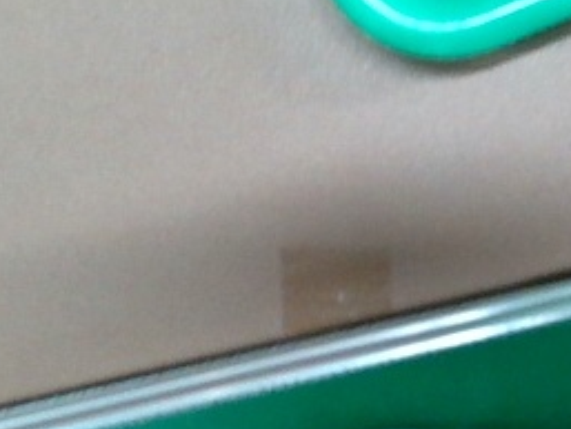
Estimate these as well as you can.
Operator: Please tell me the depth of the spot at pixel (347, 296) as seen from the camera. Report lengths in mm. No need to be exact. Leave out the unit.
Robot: 231
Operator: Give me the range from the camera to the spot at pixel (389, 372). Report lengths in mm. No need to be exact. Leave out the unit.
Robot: 159
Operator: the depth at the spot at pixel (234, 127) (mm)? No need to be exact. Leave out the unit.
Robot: 230
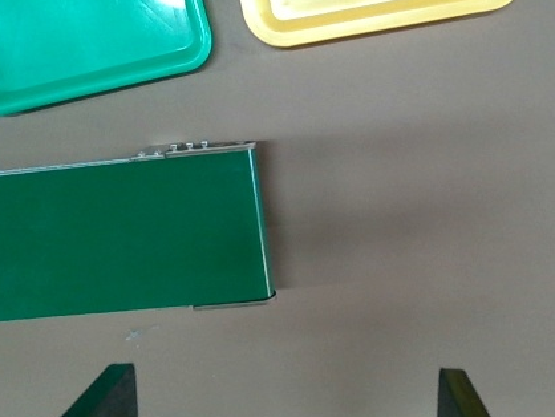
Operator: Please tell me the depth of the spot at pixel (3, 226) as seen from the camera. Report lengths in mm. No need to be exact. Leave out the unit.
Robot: 515
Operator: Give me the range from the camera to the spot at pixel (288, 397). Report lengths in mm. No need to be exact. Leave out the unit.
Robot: 630
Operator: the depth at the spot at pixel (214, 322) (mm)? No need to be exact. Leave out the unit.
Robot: 607
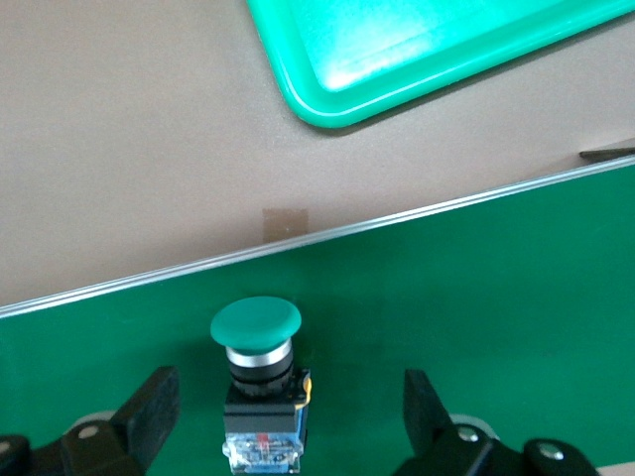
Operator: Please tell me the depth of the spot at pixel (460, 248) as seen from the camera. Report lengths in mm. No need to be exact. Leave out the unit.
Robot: 177
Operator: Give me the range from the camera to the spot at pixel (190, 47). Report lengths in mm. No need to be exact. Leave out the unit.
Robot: 230
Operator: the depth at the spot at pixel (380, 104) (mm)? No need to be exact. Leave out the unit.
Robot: 209
